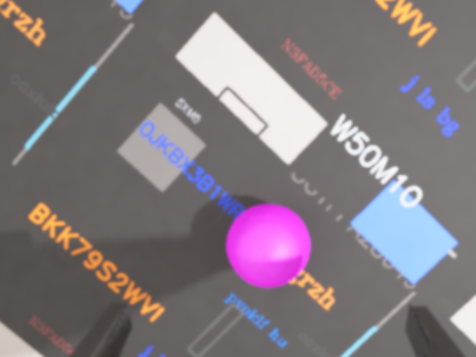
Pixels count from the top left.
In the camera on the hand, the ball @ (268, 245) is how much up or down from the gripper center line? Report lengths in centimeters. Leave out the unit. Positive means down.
-0.4
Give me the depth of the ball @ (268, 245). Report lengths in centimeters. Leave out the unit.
19.5
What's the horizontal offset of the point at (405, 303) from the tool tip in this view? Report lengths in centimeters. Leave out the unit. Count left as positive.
-7.4
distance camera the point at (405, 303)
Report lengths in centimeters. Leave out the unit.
24.1
